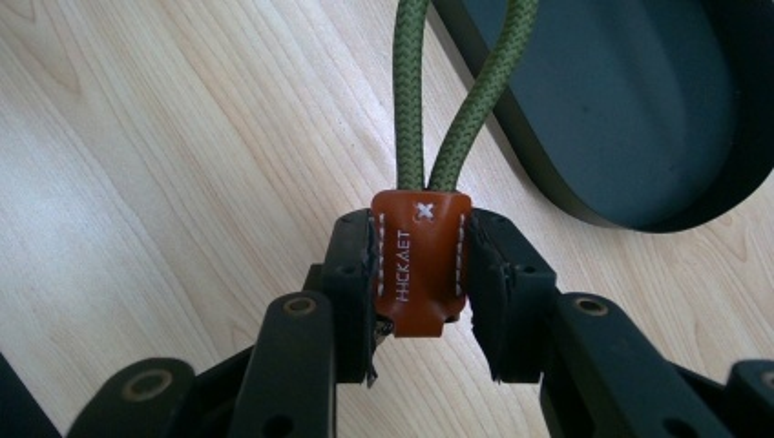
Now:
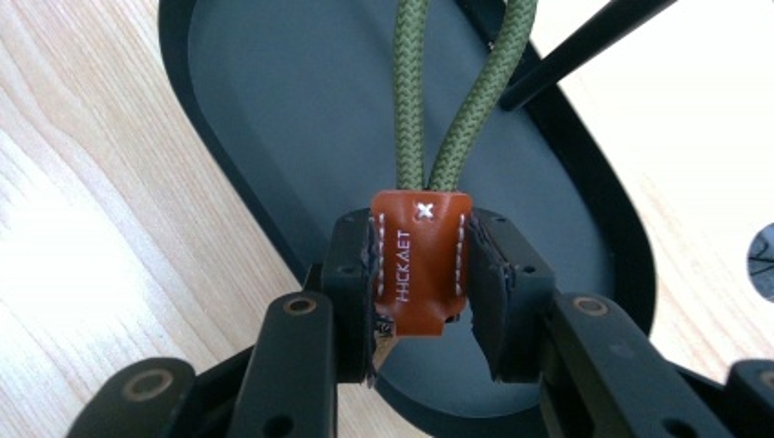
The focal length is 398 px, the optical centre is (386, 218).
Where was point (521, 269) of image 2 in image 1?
on the gripper
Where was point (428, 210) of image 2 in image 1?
moved
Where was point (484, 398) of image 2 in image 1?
[619, 209]
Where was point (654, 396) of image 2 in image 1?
on the gripper
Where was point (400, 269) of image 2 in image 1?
moved
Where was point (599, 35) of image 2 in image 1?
out of view
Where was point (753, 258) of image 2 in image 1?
out of view
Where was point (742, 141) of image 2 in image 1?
out of view
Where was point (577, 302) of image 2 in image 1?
on the gripper
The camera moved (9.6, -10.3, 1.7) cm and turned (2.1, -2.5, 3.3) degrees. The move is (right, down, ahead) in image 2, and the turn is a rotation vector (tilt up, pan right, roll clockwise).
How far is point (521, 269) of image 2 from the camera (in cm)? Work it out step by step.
Match in image 1: it moves with the camera, so can't triangulate
Depth by eye: about 7.6 cm
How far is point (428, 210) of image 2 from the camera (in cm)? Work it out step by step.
Match in image 1: it moved, so can't triangulate
Depth by eye: about 9.6 cm
